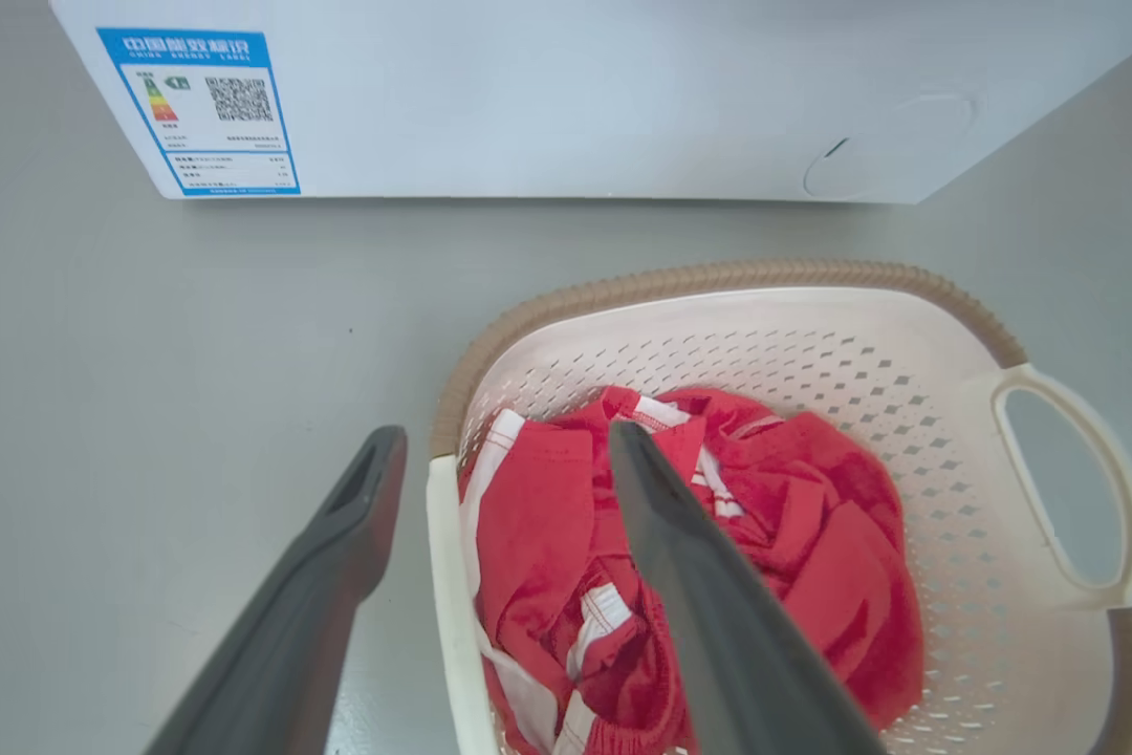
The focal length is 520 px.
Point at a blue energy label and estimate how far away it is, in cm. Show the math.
Position in the image: (198, 109)
Endpoints: (146, 124), (275, 93)
Size in pixels = sqrt((275 - 146)**2 + (124 - 93)**2) = 133 px
True size ~ 7.7 cm
Distance from the camera = focal length * true size / size in pixels = 520 * 7.7 / 133 = 30.1 cm
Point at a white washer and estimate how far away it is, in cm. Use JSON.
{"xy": [581, 95], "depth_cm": 32.2}
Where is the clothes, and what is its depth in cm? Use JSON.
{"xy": [790, 503], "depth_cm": 29.8}
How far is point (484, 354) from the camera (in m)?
0.192
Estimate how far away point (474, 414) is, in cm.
23.1
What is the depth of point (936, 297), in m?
0.257
